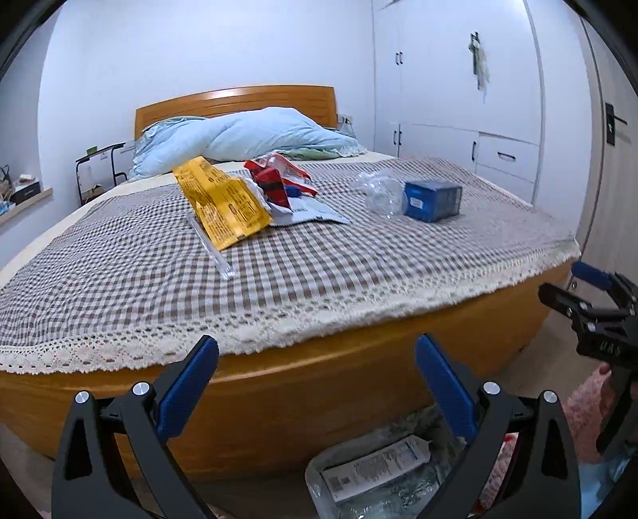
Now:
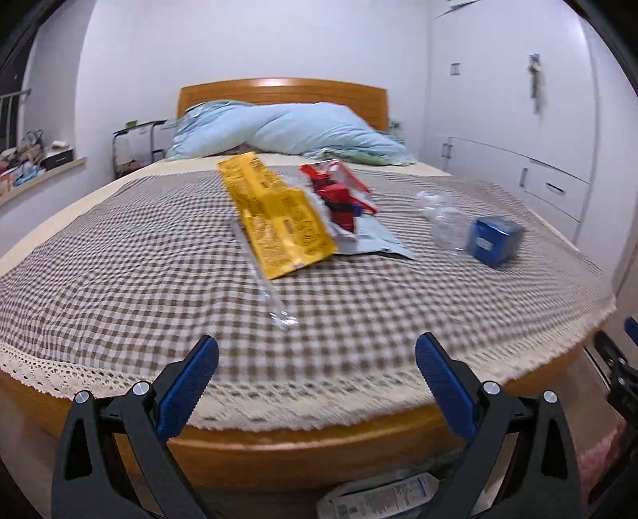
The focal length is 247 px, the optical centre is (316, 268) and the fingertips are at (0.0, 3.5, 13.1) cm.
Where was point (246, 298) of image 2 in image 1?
[199, 264]
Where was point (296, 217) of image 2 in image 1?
[238, 201]
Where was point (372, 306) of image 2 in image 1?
[303, 256]
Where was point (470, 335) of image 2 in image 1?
[395, 269]
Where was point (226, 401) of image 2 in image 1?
[183, 336]
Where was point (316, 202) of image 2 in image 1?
[253, 186]
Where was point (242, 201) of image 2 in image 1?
[194, 196]
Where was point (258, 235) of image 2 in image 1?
[208, 219]
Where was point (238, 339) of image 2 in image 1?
[191, 289]
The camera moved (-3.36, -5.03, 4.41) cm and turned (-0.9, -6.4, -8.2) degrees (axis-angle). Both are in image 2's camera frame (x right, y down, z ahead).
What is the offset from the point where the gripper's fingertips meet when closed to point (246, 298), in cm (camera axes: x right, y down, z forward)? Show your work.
In image 1: (199, 264)
Lens distortion: small
With the camera's turn undone = (199, 264) rotated by (0.9, 6.4, 8.2) degrees = (233, 246)
Disparity in y = 246 - 298 = -52 px
Pixels from centre = 246 - 268 = -22 px
Depth = (focal length * move down - pixels from centre * move ahead) / disparity = (247 * (-5.03) - (-22) * 4.41) / (-52) = (-1242.41 - (-97.02)) / (-52) = -1145.39 / (-52) = 22.0 cm
Right of the camera ≈ -6.4 cm
Down from the camera ≈ 2.7 cm
Offset = (right, down, depth) - fingertips = (-6.4, 2.7, 22.0) - (0.0, 3.5, 13.1) = (-6.4, -0.8, 8.9) cm
If I closed now, would that point be between the fingertips? no
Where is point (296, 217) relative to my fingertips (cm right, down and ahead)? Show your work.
In image 1: (238, 201)
Lens distortion: too large to triangulate
Depth ≈ 27.7 cm
Right of the camera = (x - centre x) * depth / focal length = (296 - 316) * 27.7 / 247 = -2.2 cm
Down from the camera = (y - centre y) * depth / focal length = (217 - 268) * 27.7 / 247 = -5.7 cm
Offset = (right, down, depth) - fingertips = (-2.2, -5.7, 27.7) - (0.0, 3.5, 13.1) = (-2.2, -9.2, 14.6) cm
If I closed now, would that point be between the fingertips? no
